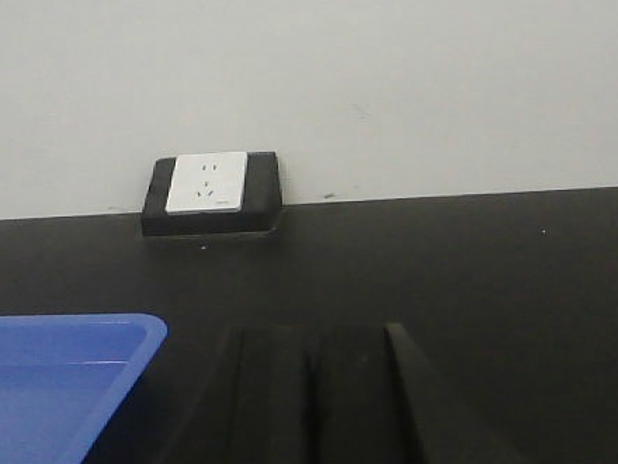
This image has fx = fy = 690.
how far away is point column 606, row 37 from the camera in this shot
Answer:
About 741 millimeters.
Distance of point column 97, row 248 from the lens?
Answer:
Point column 97, row 248 sits about 768 millimeters away.
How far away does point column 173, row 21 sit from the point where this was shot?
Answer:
Roughly 794 millimeters.
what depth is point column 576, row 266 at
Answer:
Its depth is about 601 millimeters.
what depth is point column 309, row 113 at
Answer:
Roughly 810 millimeters.
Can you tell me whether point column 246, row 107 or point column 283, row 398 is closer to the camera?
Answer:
Point column 283, row 398, by the look of it.
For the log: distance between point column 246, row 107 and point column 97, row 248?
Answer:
Looks like 234 millimeters.
